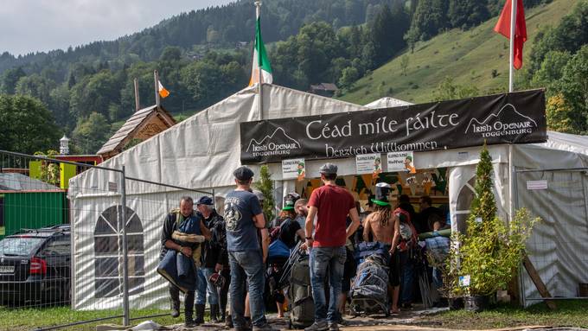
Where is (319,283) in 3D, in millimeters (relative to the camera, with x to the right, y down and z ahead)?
(298, 1384, 9438)

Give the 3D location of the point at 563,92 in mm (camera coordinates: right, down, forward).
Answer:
(24258, -6619, 72750)

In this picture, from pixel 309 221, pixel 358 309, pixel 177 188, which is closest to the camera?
pixel 309 221

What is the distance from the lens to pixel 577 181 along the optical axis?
14188 millimetres

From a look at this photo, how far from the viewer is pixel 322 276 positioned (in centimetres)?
948

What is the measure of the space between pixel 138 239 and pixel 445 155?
19.0 ft

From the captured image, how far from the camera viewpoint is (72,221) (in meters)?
14.6

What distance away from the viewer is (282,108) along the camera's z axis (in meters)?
14.8

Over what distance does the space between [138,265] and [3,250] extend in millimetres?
3122

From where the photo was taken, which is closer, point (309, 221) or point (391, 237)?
point (309, 221)

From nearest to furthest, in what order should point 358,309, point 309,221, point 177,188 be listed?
point 309,221
point 358,309
point 177,188

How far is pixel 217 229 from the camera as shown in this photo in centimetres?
1070

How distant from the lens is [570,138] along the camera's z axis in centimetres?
1798

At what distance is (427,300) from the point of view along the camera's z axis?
12859 mm

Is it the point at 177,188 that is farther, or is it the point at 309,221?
the point at 177,188

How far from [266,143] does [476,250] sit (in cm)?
443

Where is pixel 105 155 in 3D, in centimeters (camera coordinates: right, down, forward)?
(-531, -29, 2272)

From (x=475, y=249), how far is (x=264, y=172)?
4.18m

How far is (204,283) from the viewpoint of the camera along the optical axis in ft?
38.4

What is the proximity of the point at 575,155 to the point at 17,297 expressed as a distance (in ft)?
30.1

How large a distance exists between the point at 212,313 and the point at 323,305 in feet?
7.88

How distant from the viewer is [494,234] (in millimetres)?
11695

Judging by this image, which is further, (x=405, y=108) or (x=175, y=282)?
(x=405, y=108)
